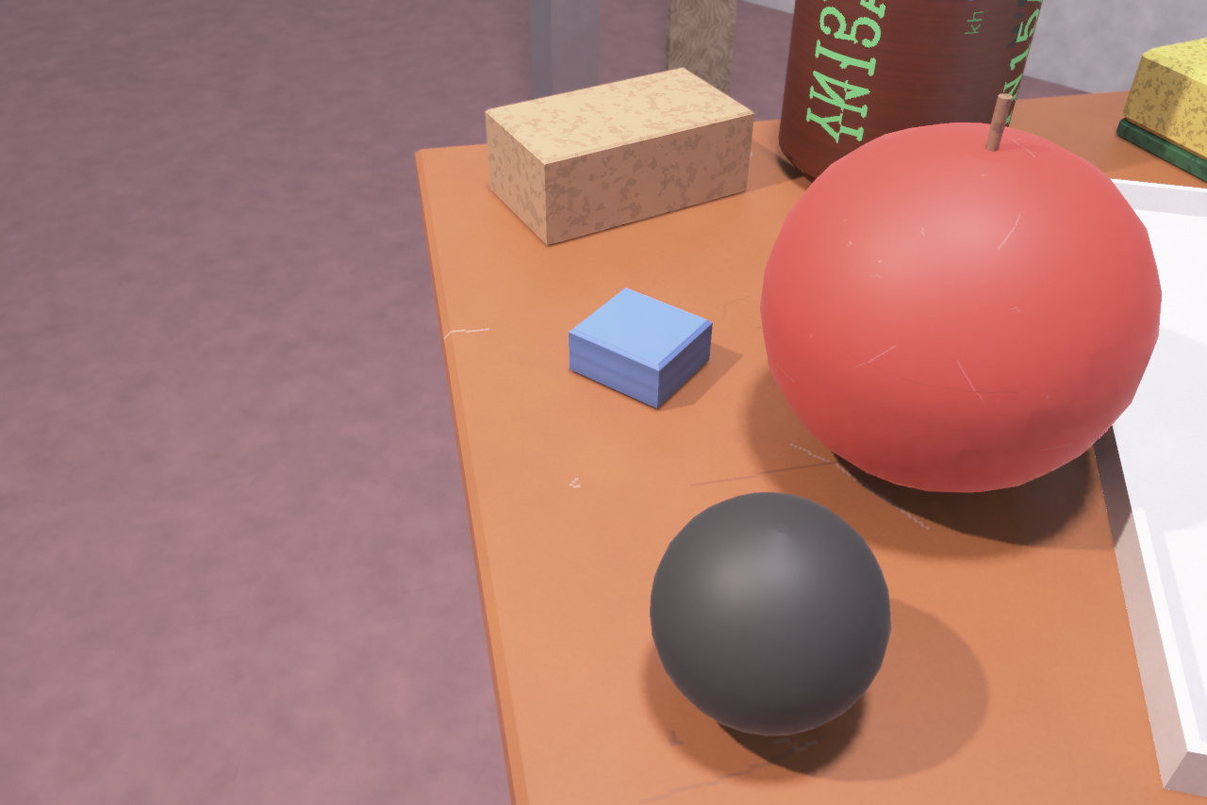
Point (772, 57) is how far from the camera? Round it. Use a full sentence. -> In camera coordinates, point (772, 57) has a depth of 290 cm.
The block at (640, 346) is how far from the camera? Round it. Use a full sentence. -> In camera coordinates, the block at (640, 346) has a depth of 24 cm.
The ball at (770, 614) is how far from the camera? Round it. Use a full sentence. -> In camera coordinates, the ball at (770, 614) has a depth of 16 cm.
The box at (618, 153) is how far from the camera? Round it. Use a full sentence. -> In camera coordinates, the box at (618, 153) has a depth of 30 cm.
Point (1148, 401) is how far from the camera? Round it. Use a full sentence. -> In camera coordinates, point (1148, 401) has a depth of 25 cm.
